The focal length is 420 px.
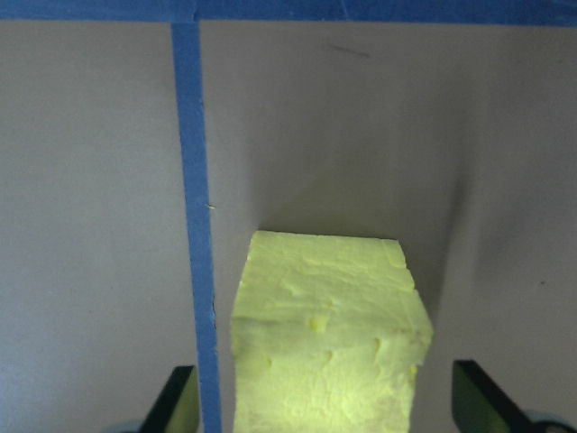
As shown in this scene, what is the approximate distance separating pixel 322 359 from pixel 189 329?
9.2 centimetres

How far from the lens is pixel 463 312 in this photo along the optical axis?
7.53 inches

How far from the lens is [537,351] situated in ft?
0.652

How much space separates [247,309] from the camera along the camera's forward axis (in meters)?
0.129

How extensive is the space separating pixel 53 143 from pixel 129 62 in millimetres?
46

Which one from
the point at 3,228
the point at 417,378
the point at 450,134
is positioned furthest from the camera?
the point at 417,378

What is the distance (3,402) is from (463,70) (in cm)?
27.5

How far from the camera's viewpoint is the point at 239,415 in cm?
14.0

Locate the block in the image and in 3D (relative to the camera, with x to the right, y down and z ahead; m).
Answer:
(328, 342), at (0.011, 0.038, 0.126)

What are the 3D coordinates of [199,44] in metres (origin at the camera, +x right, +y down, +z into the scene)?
(-0.033, -0.061, 0.149)

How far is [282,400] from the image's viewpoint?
5.34 inches

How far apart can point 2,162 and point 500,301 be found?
0.221m

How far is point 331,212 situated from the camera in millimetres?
173

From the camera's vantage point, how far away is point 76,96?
157 mm

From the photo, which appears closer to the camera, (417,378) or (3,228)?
(3,228)

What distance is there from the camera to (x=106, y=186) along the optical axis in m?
0.171

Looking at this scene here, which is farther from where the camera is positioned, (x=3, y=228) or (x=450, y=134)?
(x=3, y=228)

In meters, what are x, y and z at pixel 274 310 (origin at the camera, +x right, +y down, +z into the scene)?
(-0.005, 0.029, 0.130)
